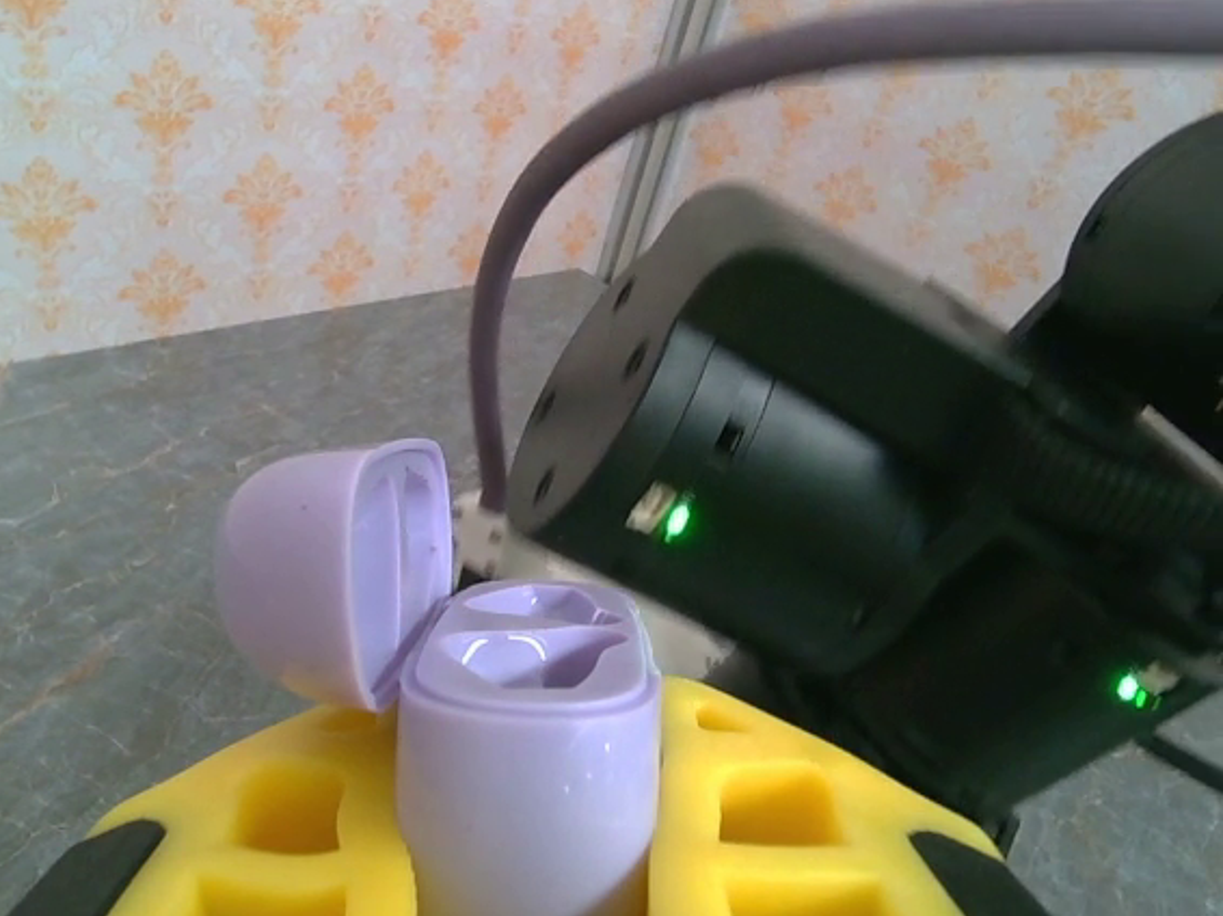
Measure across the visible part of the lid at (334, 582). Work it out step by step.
True size ~ 2.0 cm
Edges: (334, 452), (334, 703)
Size in pixels = 703 - 452 = 251 px
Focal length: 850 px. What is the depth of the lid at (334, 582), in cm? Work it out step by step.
Depth = focal length * true size / size in pixels = 850 * 2.0 / 251 = 6.8 cm
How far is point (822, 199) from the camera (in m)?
0.756
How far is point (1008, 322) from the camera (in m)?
0.674
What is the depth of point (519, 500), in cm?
14.7
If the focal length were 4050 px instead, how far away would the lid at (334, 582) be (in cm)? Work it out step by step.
Depth = focal length * true size / size in pixels = 4050 * 2.0 / 251 = 32.3 cm
